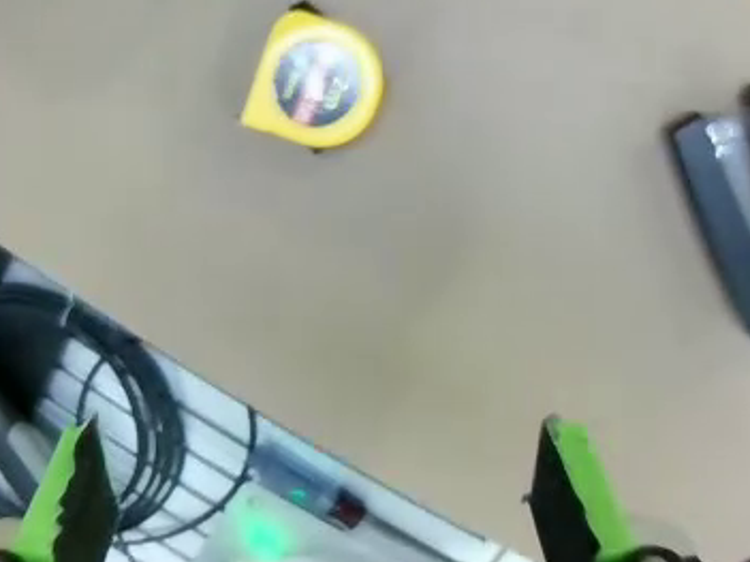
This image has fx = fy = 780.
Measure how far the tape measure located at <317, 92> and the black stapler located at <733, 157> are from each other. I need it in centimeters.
19.3 centimeters.
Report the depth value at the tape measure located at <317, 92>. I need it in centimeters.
34.8 centimeters.
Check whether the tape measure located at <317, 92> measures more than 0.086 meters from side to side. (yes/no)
No.
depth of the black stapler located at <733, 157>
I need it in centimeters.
31.6 centimeters.
